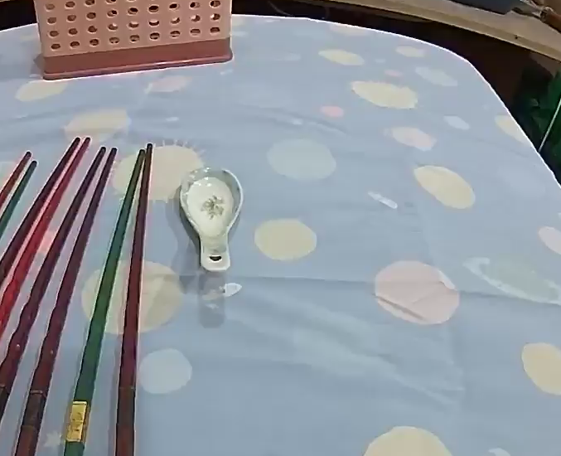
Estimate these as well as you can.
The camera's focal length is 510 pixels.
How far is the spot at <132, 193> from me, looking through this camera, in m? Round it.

0.32 metres

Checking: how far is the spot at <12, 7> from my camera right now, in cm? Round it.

67 centimetres

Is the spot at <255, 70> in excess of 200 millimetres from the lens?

Yes

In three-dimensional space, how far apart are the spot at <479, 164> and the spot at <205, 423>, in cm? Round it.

31 centimetres

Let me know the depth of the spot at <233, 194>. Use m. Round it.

0.32 metres

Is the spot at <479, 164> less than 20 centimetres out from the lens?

No

